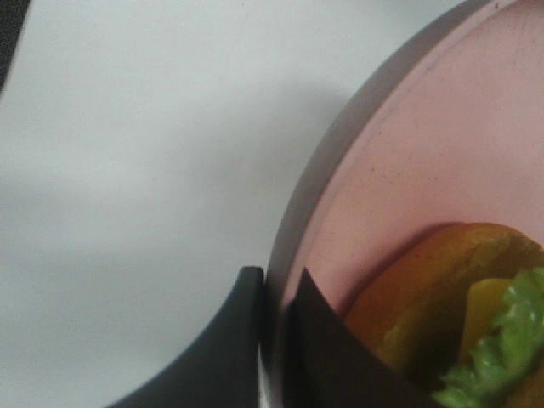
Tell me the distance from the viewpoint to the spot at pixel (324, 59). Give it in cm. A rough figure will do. 26 cm
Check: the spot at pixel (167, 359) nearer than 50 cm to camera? yes
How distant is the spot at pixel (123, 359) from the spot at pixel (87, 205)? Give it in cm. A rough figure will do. 9 cm
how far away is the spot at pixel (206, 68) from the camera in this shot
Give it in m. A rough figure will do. 0.22 m
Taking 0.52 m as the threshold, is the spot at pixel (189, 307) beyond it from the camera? no
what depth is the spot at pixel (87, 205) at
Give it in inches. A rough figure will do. 8 in
